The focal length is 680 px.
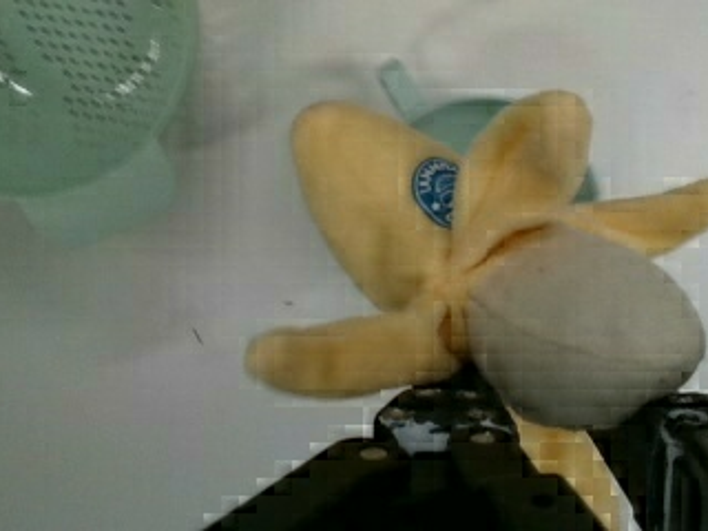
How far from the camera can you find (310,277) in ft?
1.362

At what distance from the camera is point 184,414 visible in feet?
1.357

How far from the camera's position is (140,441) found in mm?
416

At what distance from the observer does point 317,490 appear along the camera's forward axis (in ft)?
0.319

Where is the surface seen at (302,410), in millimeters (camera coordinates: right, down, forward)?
(-30, 85, 405)

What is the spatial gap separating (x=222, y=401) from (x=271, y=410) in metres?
0.030

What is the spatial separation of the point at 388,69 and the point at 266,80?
77 millimetres

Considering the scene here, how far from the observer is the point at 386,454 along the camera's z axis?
0.107 meters

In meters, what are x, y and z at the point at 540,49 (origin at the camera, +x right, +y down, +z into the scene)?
(0.117, -0.136, 0.422)

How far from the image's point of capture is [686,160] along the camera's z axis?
405 mm

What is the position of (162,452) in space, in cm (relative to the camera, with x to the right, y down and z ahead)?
(-11.2, 11.0, 41.4)

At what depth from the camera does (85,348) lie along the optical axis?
16.64 inches

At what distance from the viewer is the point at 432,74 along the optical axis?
425mm

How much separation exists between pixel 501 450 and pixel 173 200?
354 mm

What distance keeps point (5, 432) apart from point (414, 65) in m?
0.333

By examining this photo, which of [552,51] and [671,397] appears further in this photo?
[552,51]

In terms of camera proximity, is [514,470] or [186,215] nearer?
[514,470]

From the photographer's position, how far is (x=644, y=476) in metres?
0.137

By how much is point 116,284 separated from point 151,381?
0.206 feet

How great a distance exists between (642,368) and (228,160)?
1.108ft
